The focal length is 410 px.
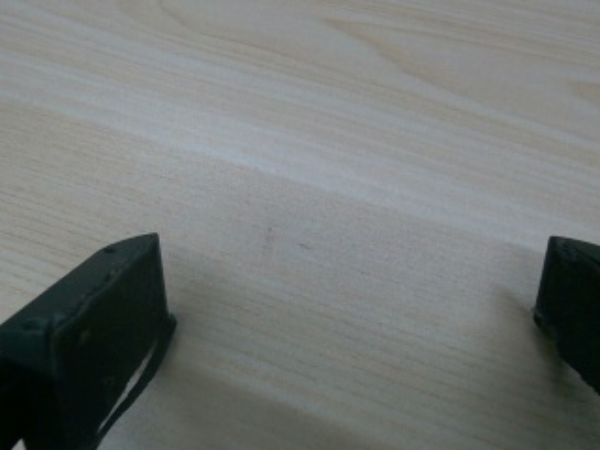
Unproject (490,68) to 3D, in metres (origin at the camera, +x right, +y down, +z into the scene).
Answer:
(0.066, -0.054, 0.138)

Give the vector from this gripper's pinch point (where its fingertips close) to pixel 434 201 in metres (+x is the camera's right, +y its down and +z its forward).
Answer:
(0.025, -0.013, 0.003)

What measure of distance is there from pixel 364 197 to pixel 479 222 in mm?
32

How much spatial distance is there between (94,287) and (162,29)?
0.393ft

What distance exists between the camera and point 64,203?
0.117 m

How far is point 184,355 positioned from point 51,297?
0.043 m

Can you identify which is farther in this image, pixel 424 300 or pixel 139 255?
pixel 424 300

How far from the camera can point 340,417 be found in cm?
9.1

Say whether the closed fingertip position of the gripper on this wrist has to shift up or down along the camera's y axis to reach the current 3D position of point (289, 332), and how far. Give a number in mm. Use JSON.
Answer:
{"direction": "down", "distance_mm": 20}

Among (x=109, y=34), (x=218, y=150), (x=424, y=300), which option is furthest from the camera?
(x=109, y=34)

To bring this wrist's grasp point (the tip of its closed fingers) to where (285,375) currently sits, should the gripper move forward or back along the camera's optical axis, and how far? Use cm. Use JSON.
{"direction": "back", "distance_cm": 1.7}

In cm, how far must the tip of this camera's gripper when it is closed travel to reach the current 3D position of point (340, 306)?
1.7

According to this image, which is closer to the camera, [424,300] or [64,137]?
[424,300]

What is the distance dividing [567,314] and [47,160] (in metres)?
0.141

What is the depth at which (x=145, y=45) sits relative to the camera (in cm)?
14.6

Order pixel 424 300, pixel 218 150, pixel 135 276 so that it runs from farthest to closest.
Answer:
pixel 218 150 → pixel 424 300 → pixel 135 276

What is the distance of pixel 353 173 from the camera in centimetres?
12.0

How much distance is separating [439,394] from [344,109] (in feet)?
0.286

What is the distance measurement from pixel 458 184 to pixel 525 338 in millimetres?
45

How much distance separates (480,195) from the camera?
115 mm

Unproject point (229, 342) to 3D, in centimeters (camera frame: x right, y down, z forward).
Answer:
(-1.7, 2.8, 9.9)

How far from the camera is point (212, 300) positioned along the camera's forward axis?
10.4 cm

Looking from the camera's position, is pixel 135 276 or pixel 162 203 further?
pixel 162 203

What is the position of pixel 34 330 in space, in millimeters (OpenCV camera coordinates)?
(-35, 14, 54)

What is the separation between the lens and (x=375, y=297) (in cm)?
10.3

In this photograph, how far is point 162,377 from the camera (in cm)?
9.6

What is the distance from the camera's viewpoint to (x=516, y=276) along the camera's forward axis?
10.4cm
